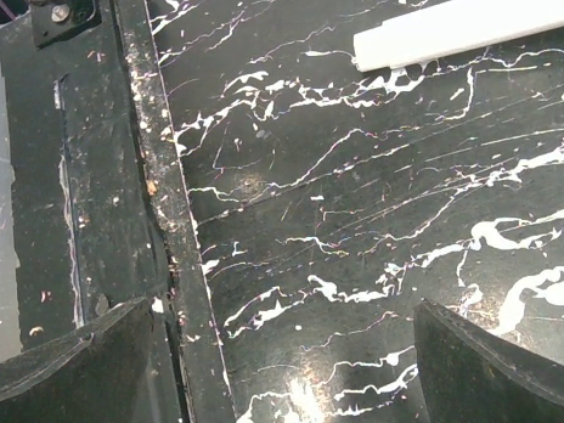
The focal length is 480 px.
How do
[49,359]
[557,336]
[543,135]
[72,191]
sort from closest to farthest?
[49,359] < [557,336] < [543,135] < [72,191]

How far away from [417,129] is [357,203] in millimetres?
63

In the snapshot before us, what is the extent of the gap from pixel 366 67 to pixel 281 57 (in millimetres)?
73

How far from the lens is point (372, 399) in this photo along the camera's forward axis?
0.264 metres

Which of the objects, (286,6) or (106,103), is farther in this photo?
(106,103)

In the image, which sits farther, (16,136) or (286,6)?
(16,136)

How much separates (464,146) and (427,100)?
43 mm

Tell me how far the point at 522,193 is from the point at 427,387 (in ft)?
0.628

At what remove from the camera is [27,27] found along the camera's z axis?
0.482m

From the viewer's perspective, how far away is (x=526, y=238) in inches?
10.71

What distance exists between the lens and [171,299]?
0.336 meters

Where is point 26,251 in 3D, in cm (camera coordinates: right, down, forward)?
(-20.5, 3.2, 38.0)

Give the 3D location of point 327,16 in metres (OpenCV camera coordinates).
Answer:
(0.035, -0.148, 0.375)

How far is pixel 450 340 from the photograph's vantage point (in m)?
0.114

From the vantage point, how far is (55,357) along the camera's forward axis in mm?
93

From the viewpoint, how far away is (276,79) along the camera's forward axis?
14.47 inches

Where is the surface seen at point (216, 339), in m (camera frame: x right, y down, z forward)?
(-0.044, 0.086, 0.315)

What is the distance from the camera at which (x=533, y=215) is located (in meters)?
0.276

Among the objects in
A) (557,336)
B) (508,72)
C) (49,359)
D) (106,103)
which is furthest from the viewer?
(106,103)

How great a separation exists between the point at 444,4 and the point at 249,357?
0.258 m

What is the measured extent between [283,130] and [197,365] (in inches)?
6.90

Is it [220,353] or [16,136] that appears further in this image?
[16,136]

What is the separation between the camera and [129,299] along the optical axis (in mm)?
340
